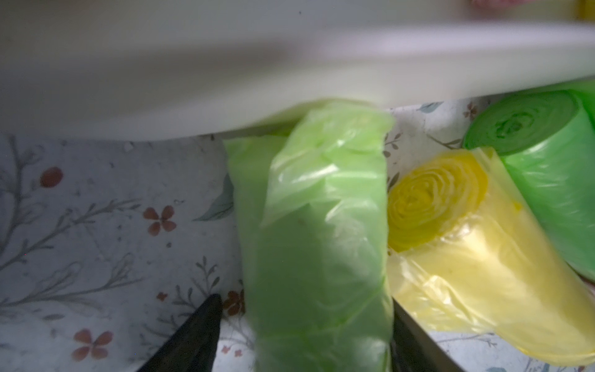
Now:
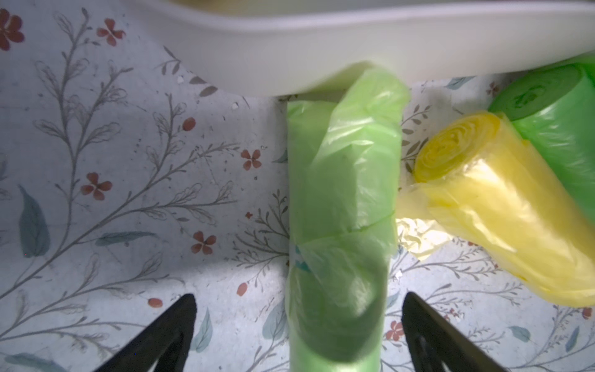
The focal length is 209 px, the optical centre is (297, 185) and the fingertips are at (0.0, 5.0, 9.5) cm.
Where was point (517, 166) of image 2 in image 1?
[505, 240]
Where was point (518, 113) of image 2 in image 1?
[501, 146]
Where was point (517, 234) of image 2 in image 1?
[498, 309]
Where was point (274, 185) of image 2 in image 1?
[198, 252]
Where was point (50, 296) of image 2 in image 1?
out of view
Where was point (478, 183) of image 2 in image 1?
[455, 259]
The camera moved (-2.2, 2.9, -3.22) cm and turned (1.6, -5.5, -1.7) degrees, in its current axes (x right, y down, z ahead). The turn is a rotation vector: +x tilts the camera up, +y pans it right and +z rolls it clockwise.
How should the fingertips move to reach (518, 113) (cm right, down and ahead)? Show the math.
Same point in image 1: (501, 146)
Lens distortion: small
Corrected for the turn = (501, 146) rotated by (-1.6, 5.5, 1.7) degrees = (544, 155)
Shift in y = 155 − 113 = 42 px
Pixels from centre = 155 − 185 = -30 px
Depth = (focal length × move down − pixels from centre × move ahead) ÷ shift = (209 × 2.9 − (-30) × (-3.22)) ÷ 42 = (606.1 − 96.6) ÷ 42 = 509.5 ÷ 42 = 12.1 cm
Right of the camera ≈ 12.9 cm
Down from the camera ≈ -3.9 cm
From the fingertips = (right, down, depth) − fingertips = (12.9, -3.9, 12.1) − (0.0, 5.0, 9.5) = (12.9, -8.9, 2.6) cm
Would the fingertips close on that exact spot? no
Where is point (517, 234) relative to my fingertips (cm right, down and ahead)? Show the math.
Same point in image 1: (498, 309)
Lens distortion: small
Corrected for the turn = (498, 309) rotated by (-1.6, 5.5, 1.7) degrees = (541, 338)
Shift in y = 338 − 234 = 104 px
Pixels from centre = 338 − 185 = 153 px
Depth = (focal length × move down − pixels from centre × move ahead) ÷ shift = (209 × 2.9 − 153 × (-3.22)) ÷ 104 = (606.1 − (-492.66)) ÷ 104 = 1098.76 ÷ 104 = 10.6 cm
Right of the camera ≈ 11.2 cm
Down from the camera ≈ 2.3 cm
From the fingertips = (right, down, depth) − fingertips = (11.2, 2.3, 10.6) − (0.0, 5.0, 9.5) = (11.2, -2.7, 1.1) cm
Would the fingertips close on that exact spot? no
